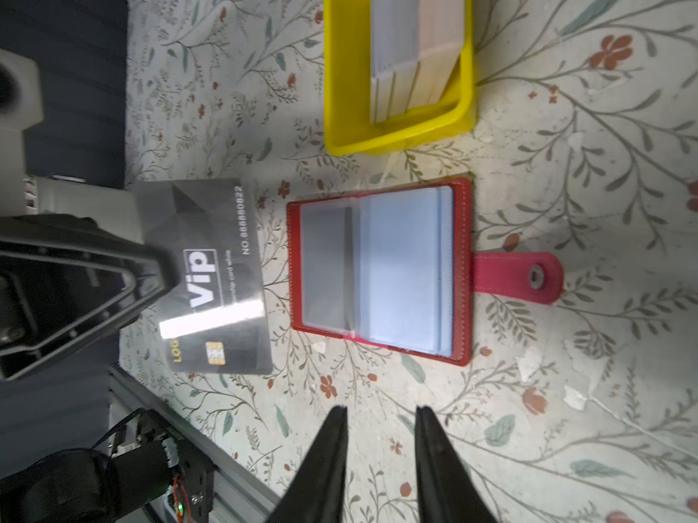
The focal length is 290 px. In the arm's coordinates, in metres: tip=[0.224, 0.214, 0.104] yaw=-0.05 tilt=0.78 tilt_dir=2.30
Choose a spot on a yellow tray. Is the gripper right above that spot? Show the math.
Yellow tray: at (441, 120)
Spot straight below the gripper: (477, 358)
Gap right in the picture ≈ -0.003 m
Gap up in the picture ≈ 0.116 m
Picture right, in the arm's axes = (cos(yaw), sin(yaw)) = (cos(-0.05), sin(-0.05)) = (0.999, -0.050)
Picture up, in the arm's axes = (-sin(yaw), cos(yaw)) = (0.050, 0.999)
Move = gap right × picture right + gap up × picture up = -0.003 × (0.999, -0.050) + 0.116 × (0.050, 0.999) = (0.003, 0.116) m
Goal = tip + move = (0.224, 0.214) + (0.003, 0.116) = (0.227, 0.330) m
Length of the move = √(0.003² + 0.116²) = 0.116 m
Lined up (within 0.02 m)? 0.116 ≥ 0.02, so no
